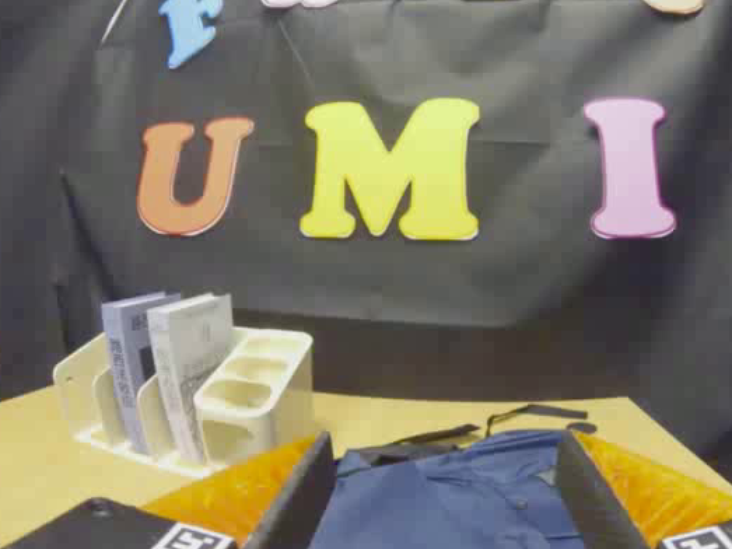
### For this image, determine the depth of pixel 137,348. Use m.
about 0.543 metres

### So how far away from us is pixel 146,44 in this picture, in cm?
about 106.8 centimetres

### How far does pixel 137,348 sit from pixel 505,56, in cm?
about 87.0 centimetres

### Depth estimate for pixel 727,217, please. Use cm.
about 64.6 centimetres

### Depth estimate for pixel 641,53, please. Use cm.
about 69.7 centimetres

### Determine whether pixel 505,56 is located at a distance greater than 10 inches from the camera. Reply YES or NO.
YES

